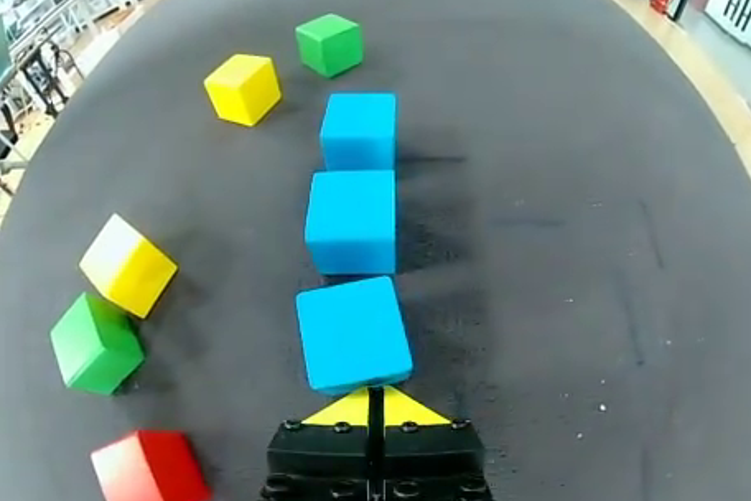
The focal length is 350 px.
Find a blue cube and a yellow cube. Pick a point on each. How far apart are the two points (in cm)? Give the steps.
Blue cube: at (351, 325), depth: about 9.9 cm
Yellow cube: at (124, 266), depth: about 10.9 cm
Gap across the image: about 9.6 cm
Depth gap = 10.9 - 9.9 = 1.0 cm
Total distance = sqrt(gap across the image^2 + depth gap^2) = sqrt(9.6^2 + 1.0^2) = 9.7 cm
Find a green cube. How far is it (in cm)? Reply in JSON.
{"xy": [330, 40], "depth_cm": 17.3}
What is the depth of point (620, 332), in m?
0.12
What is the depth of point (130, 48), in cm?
26.2
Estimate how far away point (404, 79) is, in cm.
19.1
